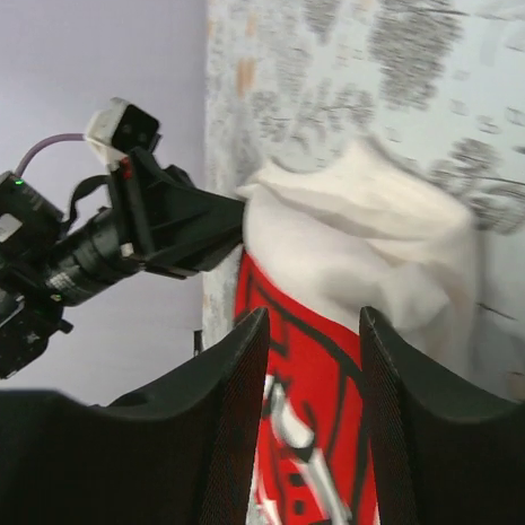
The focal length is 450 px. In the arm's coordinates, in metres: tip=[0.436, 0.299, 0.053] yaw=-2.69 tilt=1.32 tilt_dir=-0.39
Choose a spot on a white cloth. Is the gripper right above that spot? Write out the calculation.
White cloth: pixel (356, 234)
Where the gripper would land: (418, 308)
Error right in the image ≈ -0.033 m
Error up in the image ≈ 0.027 m
Image right, in the arm's axes = (cos(yaw), sin(yaw)) = (cos(-2.69), sin(-2.69)) = (-0.900, -0.436)
Image up, in the arm's axes = (-sin(yaw), cos(yaw)) = (0.436, -0.900)
Move = error right · image right + error up · image up = -0.033 · (-0.900, -0.436) + 0.027 · (0.436, -0.900) = (0.041, -0.010) m
Target = tip + move = (0.436, 0.299) + (0.041, -0.010) = (0.477, 0.289) m
Length of the move = √(0.041² + (-0.010)²) = 0.042 m
Lined up (within 0.02 m)? 0.042 ≥ 0.02, so no
